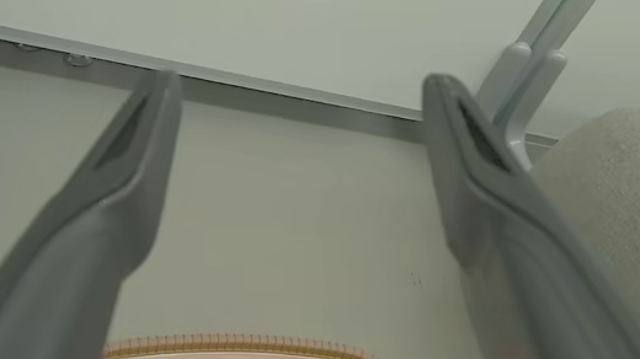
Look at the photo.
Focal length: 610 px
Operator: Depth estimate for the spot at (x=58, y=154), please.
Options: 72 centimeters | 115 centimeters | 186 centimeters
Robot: 72 centimeters
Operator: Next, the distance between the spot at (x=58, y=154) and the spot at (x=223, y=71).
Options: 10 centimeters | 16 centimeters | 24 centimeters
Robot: 24 centimeters
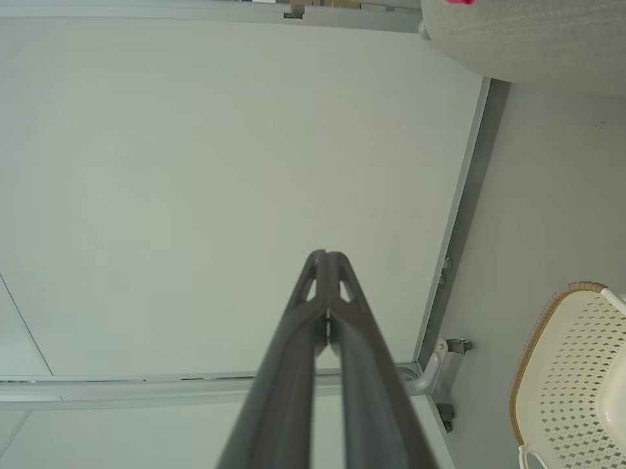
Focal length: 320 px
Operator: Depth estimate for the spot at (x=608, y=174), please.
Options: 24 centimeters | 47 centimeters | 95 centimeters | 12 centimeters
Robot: 47 centimeters
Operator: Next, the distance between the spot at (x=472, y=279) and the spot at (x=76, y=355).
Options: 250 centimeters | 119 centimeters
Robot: 119 centimeters
